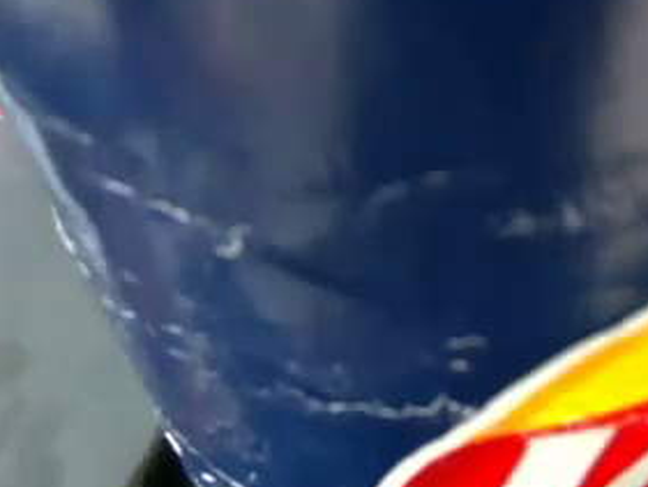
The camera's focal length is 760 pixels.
- Estimate the distance between the camera and the spot at 282,444.
- 5.4 centimetres
- Depth of the spot at 12,222 from the viewer?
- 36.2 centimetres
- State how much farther from the camera the spot at 26,264 is than the spot at 347,453.
- 29.0 centimetres
- What's the range from the camera to the spot at 19,469?
- 27.7 centimetres
- Camera-to-spot at 98,402 range?
- 29.0 centimetres
